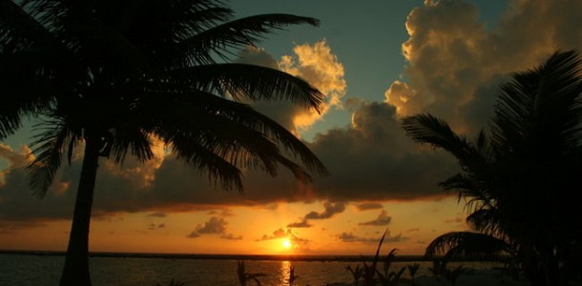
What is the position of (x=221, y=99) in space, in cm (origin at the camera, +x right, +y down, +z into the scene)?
(-133, -83, 902)

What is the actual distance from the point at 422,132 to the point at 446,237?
3.01 metres

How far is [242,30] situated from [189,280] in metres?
46.8

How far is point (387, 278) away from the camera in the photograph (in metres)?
7.32

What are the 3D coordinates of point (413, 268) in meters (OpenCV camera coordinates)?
(5.71, 5.85, 21.89)

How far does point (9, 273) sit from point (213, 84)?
6755cm

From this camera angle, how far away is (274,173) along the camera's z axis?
9406mm

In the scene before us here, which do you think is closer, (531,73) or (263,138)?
(263,138)

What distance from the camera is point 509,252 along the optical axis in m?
11.2

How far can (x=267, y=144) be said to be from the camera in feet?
27.2

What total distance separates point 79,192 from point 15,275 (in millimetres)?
59299

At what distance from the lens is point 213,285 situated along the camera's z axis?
43.8 meters

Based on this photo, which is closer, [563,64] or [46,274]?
[563,64]

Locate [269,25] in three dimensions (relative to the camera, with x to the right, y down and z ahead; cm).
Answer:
(-42, -233, 929)

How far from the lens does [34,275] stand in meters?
55.4

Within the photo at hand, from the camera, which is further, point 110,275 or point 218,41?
point 110,275

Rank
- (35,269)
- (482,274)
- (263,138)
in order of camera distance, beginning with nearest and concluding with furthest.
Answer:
1. (263,138)
2. (482,274)
3. (35,269)

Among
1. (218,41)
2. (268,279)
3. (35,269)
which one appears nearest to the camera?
(218,41)

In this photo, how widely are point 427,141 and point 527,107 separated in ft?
7.35

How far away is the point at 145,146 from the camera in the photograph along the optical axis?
1134cm

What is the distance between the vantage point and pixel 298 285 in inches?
1572

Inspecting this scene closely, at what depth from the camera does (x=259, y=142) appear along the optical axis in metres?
8.14

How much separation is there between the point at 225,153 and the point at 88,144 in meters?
3.23
